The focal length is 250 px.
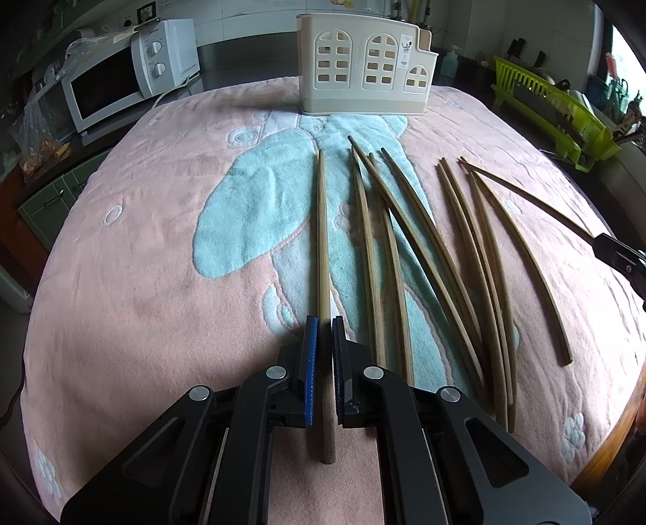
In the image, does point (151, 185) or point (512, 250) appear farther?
point (151, 185)

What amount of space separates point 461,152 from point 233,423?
1.068 ft

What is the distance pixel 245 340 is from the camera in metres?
0.122

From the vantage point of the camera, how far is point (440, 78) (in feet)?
2.266

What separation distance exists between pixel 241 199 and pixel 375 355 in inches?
5.84

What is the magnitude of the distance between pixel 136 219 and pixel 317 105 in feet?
0.829

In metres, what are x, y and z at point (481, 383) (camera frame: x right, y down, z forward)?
(0.087, 0.068, 0.106)

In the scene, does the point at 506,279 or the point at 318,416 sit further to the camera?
the point at 506,279

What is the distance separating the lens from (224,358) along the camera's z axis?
0.116 m

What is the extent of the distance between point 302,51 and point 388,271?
0.277 metres

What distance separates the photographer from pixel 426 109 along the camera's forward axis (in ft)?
1.111

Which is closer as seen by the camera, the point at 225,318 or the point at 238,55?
the point at 225,318

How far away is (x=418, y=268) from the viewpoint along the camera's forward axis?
15.4 cm

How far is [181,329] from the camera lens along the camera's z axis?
122 mm

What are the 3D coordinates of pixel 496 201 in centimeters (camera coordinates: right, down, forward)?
(16.6, -5.8, 19.7)

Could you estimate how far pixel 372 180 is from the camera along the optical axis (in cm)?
19.8

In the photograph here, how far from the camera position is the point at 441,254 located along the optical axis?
0.158 metres

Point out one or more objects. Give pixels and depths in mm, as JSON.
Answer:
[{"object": "slim brown wooden chopstick", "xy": [322, 226], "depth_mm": 167}, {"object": "loose wooden chopsticks", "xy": [421, 254], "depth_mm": 153}]
